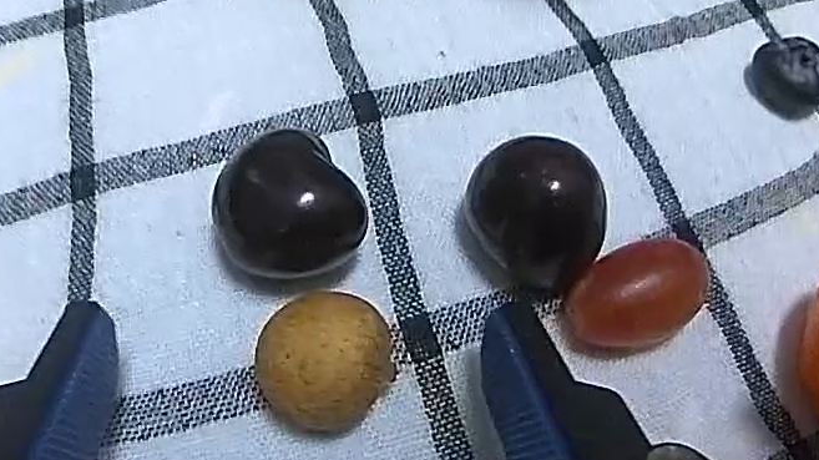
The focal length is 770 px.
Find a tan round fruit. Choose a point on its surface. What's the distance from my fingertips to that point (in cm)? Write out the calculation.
Where the fingertips would meet: pixel (296, 317), depth ≈ 13.1 cm
Tan round fruit: pixel (323, 360), depth ≈ 11.4 cm
Ahead = object depth - fingertip depth = 11.4 - 13.1 = -1.7 cm
Right of the fingertips ≈ 0.4 cm
Down from the fingertips ≈ 0.2 cm
Straight-line distance = √(ahead² + right² + down²) = √((-1.7)² + 0.4² + 0.2²) = 1.8 cm
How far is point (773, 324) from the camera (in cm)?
13.1
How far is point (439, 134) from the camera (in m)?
0.165
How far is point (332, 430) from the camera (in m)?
0.124
